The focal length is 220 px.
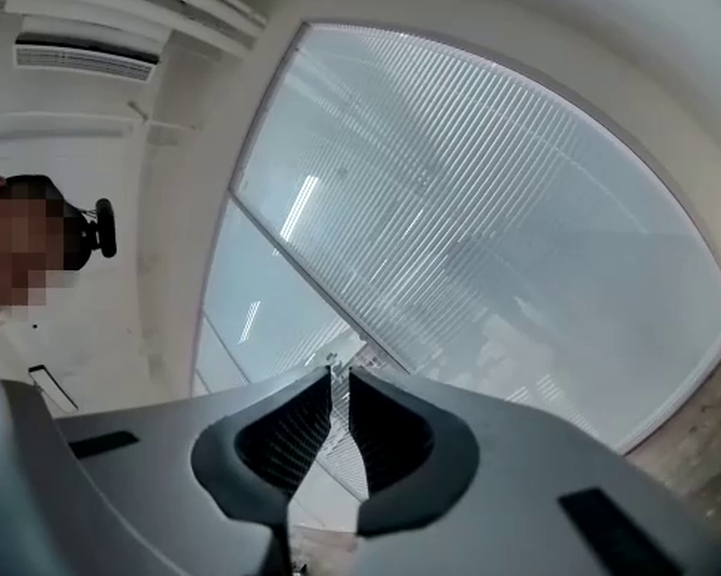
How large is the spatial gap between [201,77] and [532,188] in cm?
212.3

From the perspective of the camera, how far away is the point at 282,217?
0.936 m

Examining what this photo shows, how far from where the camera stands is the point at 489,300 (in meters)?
0.664

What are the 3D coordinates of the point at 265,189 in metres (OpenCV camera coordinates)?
(-0.457, -0.466, 0.942)

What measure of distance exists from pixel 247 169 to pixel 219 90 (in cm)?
67.6

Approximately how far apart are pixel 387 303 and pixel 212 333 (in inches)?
58.01

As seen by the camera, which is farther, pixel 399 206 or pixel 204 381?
pixel 204 381

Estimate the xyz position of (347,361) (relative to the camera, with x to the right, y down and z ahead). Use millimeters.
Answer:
(-51, 316, 956)

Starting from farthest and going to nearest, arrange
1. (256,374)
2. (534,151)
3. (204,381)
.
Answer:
1. (204,381)
2. (256,374)
3. (534,151)

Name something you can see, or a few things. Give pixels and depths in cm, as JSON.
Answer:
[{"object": "blinds", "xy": [495, 231], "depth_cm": 60.7}]

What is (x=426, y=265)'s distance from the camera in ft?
2.400

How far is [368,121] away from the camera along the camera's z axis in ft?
2.147

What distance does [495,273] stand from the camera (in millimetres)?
638

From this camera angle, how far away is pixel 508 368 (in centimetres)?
68.2

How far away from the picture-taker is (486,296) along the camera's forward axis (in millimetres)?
665

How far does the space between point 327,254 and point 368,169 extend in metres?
0.370

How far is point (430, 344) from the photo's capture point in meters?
0.786
